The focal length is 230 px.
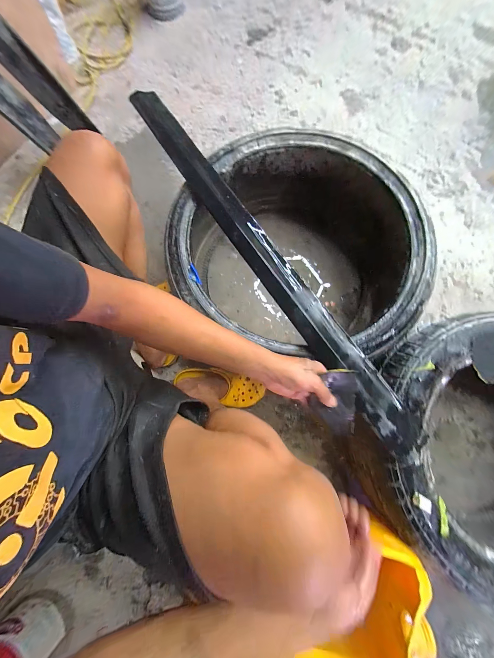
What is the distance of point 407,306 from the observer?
1.591 ft

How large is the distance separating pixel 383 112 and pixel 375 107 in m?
0.037

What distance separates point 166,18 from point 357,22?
2.824 ft

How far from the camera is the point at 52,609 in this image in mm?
555

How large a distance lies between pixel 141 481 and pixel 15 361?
0.594 ft

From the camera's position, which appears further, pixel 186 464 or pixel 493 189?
pixel 493 189

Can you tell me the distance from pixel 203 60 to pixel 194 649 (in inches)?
64.67

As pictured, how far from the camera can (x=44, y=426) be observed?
0.227 meters

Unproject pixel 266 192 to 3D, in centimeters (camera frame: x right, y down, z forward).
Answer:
(6.6, -46.0, 76.9)

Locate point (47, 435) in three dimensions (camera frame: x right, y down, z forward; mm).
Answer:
(-194, 103, 223)

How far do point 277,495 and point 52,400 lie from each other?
261mm

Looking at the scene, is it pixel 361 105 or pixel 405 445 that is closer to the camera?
pixel 405 445

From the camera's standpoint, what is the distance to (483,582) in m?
0.411

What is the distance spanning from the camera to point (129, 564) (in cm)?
61.0

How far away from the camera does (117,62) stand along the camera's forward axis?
935 millimetres

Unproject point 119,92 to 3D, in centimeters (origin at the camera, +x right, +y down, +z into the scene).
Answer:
(-52.3, -96.8, 93.8)

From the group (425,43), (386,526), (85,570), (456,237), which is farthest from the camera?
(425,43)

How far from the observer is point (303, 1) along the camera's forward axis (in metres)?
1.114

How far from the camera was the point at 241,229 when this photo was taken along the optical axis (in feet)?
1.619

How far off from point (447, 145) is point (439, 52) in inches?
20.13

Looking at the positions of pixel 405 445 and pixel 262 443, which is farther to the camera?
pixel 405 445

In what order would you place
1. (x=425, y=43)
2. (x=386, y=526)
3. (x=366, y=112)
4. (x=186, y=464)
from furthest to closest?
(x=425, y=43) → (x=366, y=112) → (x=386, y=526) → (x=186, y=464)

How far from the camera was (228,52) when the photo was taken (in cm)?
95.4
